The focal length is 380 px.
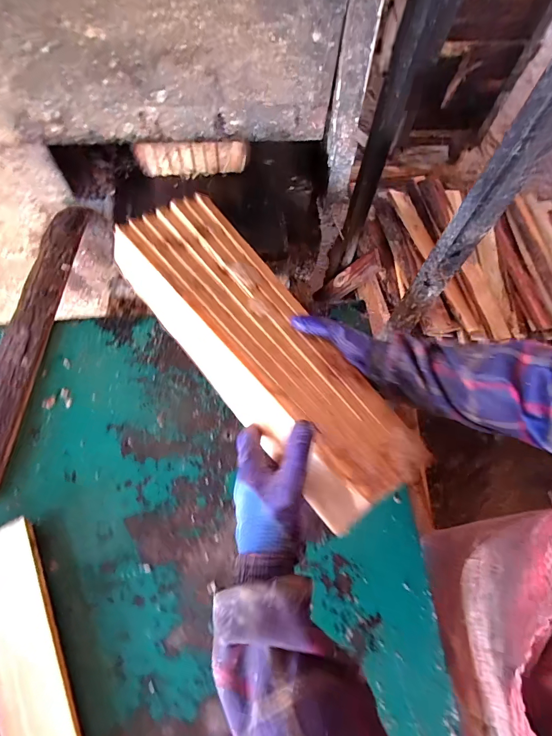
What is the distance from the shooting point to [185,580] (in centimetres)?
45.5

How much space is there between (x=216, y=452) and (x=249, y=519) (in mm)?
207

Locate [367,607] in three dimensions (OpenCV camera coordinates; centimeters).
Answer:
(11.0, 28.9, 45.3)

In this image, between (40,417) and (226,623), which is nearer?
(226,623)

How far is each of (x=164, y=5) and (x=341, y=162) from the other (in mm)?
334

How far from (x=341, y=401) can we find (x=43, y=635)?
0.425 metres

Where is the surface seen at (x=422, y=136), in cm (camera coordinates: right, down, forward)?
(70.8, -112.2, 182.3)

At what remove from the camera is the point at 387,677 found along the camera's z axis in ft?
1.402

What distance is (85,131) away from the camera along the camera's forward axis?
57.6 centimetres

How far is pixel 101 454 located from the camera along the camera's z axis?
513 millimetres

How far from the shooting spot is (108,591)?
0.449 metres

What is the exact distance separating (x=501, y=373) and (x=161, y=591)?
453 millimetres

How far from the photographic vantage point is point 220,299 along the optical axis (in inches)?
19.25

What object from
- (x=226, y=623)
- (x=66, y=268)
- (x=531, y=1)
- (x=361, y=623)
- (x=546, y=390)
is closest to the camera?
(x=226, y=623)

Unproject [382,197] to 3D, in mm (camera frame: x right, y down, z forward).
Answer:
(326, -522, 1153)

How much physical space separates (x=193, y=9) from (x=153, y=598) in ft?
2.332

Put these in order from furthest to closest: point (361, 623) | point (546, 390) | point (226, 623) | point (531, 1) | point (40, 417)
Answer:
1. point (531, 1)
2. point (40, 417)
3. point (361, 623)
4. point (546, 390)
5. point (226, 623)

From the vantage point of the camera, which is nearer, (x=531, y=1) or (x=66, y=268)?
(x=66, y=268)

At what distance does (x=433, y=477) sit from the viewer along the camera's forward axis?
4.478 ft

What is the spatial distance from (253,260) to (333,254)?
31.74 inches

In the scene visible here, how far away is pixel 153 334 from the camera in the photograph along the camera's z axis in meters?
0.594

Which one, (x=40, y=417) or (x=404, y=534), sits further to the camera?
(x=40, y=417)

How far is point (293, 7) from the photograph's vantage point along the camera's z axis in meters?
0.466
